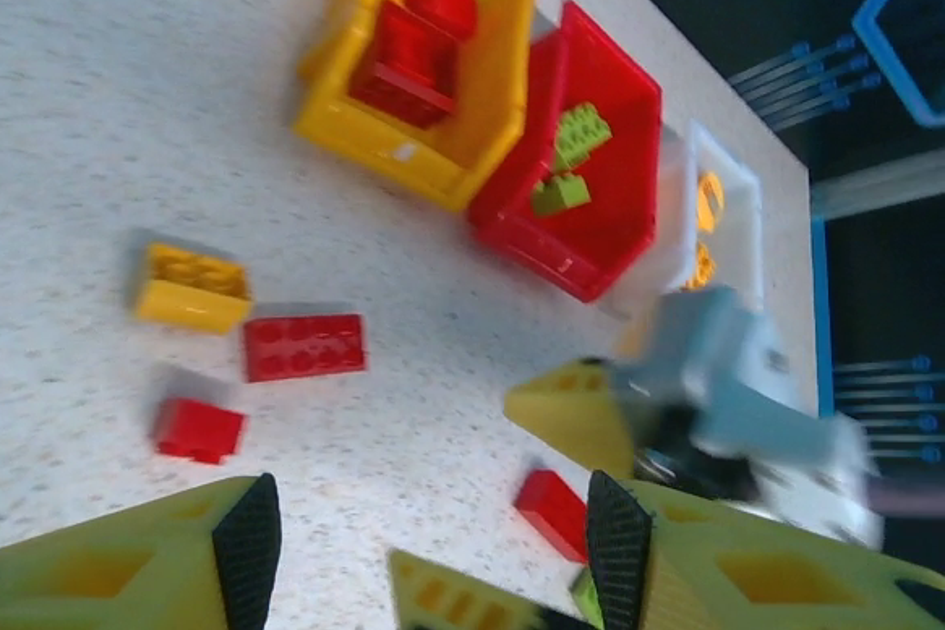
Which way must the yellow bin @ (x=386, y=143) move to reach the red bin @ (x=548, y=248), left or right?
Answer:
right
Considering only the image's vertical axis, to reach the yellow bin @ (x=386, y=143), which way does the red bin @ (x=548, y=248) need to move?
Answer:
up
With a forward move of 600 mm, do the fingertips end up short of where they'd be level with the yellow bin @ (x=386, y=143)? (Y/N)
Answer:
N
